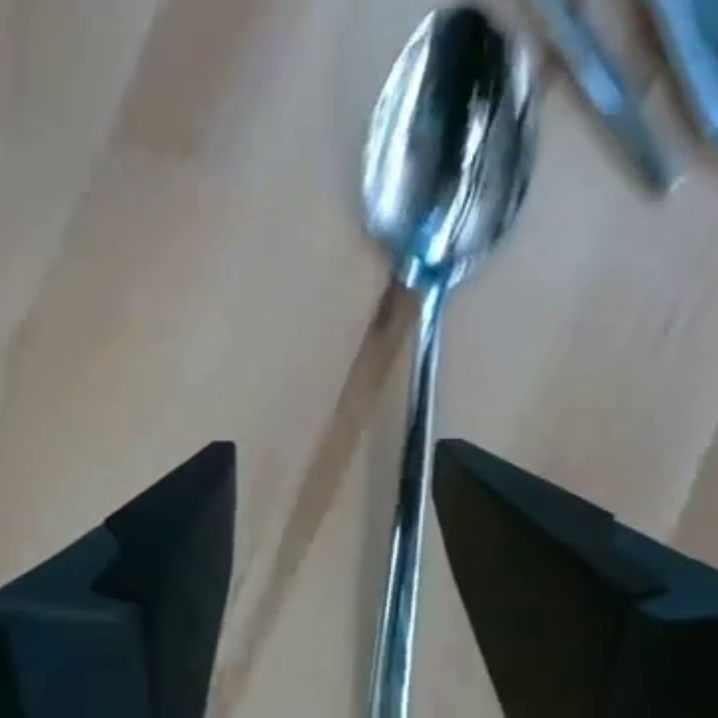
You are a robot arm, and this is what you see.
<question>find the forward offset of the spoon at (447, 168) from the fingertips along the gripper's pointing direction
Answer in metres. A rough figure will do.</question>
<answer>0.07</answer>
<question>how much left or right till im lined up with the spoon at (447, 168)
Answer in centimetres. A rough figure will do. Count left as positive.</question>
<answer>-3</answer>
